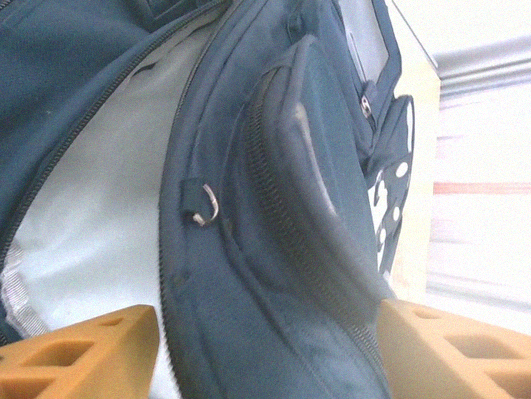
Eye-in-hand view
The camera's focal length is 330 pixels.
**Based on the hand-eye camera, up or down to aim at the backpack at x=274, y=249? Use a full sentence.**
Pointing the TCP at the backpack at x=274, y=249 means moving it in the image up.

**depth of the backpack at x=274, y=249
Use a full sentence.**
The photo places the backpack at x=274, y=249 at a depth of 9.9 centimetres.

